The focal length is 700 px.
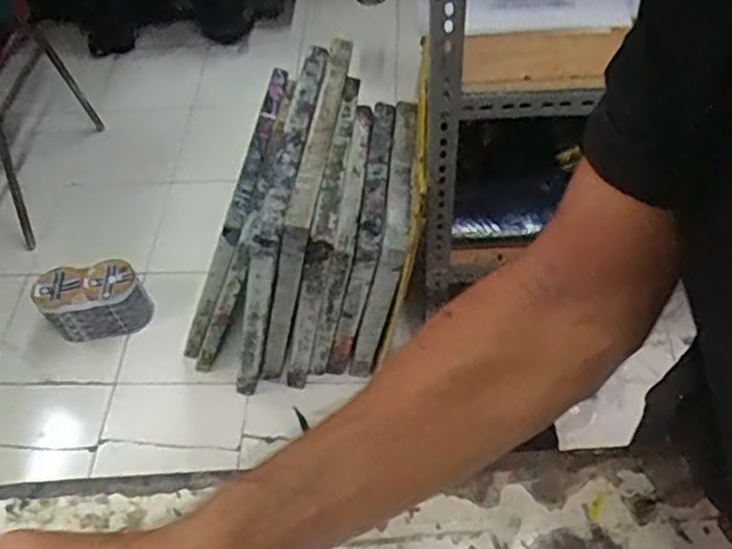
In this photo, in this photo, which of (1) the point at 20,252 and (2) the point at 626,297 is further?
(1) the point at 20,252

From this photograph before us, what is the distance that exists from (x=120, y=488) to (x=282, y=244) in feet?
1.757

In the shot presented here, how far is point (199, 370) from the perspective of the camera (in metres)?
1.462

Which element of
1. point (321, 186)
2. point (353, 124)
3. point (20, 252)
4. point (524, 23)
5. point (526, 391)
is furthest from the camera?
point (20, 252)

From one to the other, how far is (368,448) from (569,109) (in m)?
0.663

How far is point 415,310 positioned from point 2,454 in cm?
87.4

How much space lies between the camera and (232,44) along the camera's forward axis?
2031mm

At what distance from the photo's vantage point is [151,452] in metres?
1.415

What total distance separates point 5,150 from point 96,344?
0.723 meters

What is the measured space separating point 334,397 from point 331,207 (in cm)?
48.4

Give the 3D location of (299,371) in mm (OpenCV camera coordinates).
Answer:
(-133, 194, 1405)

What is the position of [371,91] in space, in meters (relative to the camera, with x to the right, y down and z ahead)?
(0.017, -0.555, 2.122)

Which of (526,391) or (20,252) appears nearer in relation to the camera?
(526,391)

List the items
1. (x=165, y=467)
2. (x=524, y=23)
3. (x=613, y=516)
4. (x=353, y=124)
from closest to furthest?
(x=613, y=516)
(x=524, y=23)
(x=353, y=124)
(x=165, y=467)

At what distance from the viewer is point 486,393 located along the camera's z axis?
0.357 m

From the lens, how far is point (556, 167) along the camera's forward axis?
1.141 m

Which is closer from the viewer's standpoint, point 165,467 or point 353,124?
point 353,124

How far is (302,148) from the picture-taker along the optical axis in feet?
3.670

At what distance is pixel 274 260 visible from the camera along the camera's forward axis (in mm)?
1068

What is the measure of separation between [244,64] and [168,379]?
0.972 m

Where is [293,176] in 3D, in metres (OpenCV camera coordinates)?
(-0.112, -0.151, 1.082)

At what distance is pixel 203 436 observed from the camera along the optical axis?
1.432 metres

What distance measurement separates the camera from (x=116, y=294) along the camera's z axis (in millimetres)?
1457
